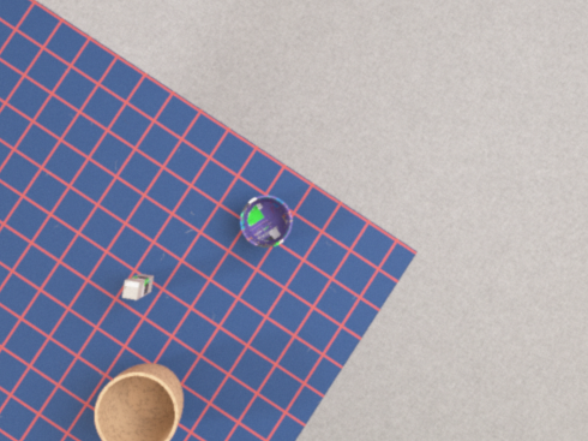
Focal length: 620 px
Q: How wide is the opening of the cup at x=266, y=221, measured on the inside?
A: 2.3 inches
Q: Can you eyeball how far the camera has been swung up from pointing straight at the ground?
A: 1°
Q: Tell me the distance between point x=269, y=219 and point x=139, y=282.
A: 7.0 inches
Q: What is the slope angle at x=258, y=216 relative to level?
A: 0°
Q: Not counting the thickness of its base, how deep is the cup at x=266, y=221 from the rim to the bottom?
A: 1.6 inches
